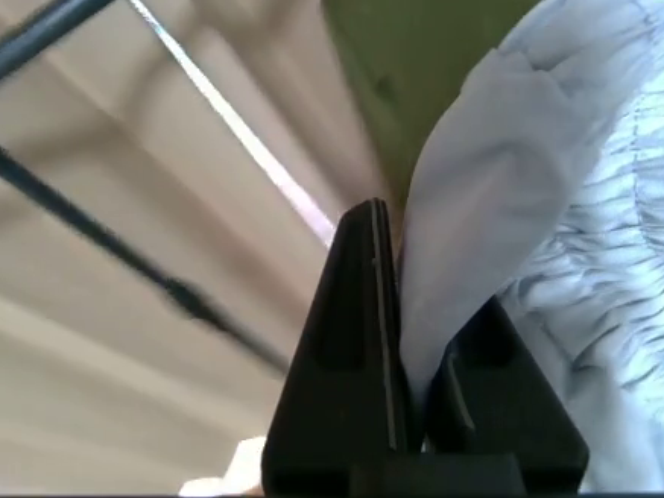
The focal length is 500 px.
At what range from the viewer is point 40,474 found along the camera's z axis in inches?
41.00

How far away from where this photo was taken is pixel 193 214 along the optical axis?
0.780 metres

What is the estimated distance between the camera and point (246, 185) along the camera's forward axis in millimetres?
730

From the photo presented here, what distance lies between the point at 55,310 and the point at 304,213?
0.392 m

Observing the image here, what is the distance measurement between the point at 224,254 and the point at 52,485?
677 millimetres

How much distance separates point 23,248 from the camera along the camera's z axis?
0.686 meters

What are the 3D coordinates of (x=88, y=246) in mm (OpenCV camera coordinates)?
(-358, -4, 752)

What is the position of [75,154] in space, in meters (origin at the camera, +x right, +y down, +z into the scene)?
(-0.310, -0.115, 0.614)

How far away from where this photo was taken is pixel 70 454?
1.047 metres

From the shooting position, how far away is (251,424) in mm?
1258

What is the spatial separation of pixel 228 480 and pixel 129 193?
983mm

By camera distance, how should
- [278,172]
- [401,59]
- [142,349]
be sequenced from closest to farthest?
[401,59] → [278,172] → [142,349]

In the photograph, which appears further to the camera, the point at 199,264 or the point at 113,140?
the point at 199,264

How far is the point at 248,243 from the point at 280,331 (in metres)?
0.239

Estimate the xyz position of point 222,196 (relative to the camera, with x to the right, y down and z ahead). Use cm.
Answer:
(-16.5, -7.9, 76.0)

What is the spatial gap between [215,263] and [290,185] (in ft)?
0.691

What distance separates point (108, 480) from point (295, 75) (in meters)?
1.017

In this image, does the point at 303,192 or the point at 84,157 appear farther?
the point at 303,192

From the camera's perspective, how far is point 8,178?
16.48 inches

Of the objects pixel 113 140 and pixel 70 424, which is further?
pixel 70 424

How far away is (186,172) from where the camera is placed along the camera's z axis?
0.720 meters

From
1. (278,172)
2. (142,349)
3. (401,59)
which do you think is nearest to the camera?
(401,59)

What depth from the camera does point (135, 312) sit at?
0.855 metres
